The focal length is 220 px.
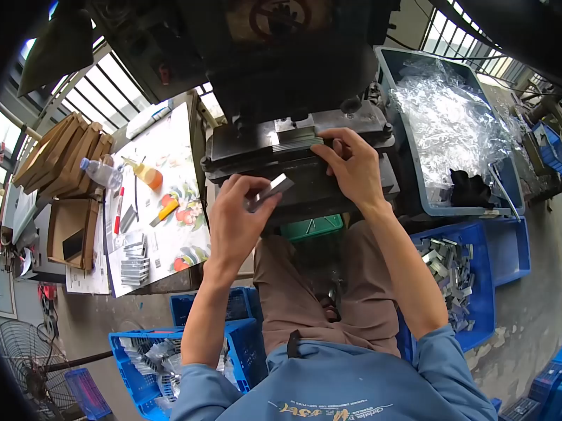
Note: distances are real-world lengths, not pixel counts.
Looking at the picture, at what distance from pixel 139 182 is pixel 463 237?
127.3 centimetres

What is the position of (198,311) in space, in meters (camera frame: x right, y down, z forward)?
(-0.125, 0.143, 0.274)

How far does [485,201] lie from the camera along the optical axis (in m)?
0.37

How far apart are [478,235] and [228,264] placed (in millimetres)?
1011

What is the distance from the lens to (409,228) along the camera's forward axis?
864 mm

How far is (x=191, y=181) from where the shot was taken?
46.9cm

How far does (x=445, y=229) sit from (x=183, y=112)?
107.6cm

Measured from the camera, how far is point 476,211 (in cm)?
35.3

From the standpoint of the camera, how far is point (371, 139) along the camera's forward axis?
1.118ft

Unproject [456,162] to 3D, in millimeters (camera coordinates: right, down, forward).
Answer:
(436, -132, 404)

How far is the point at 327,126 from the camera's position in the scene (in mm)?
331

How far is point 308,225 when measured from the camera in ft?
3.50

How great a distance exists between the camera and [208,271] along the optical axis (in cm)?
27.5

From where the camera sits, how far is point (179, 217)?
452 millimetres

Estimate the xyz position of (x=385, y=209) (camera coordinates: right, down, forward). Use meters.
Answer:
(0.150, -0.003, 0.286)

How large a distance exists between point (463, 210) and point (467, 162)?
14.3cm

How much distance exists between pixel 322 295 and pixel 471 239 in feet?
2.52
